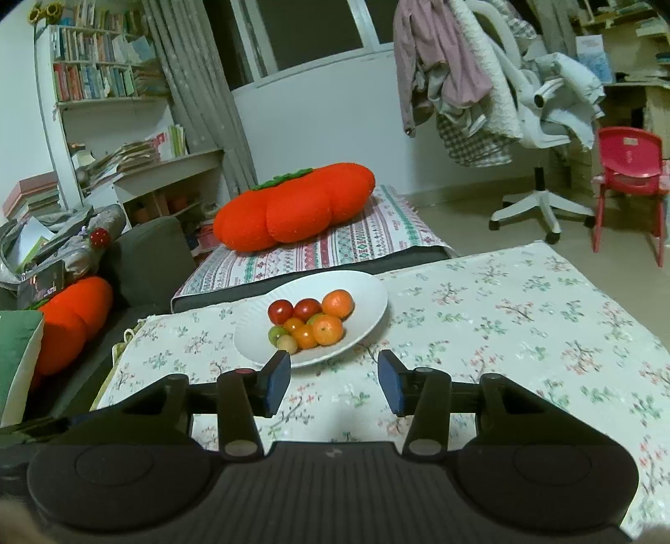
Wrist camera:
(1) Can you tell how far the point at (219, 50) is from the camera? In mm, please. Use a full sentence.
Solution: In camera coordinates, the point at (219, 50) has a depth of 1582 mm.
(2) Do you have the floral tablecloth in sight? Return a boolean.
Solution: true
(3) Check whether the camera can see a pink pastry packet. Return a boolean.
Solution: false
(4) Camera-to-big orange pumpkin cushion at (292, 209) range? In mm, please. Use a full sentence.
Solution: The depth of the big orange pumpkin cushion at (292, 209) is 533 mm.
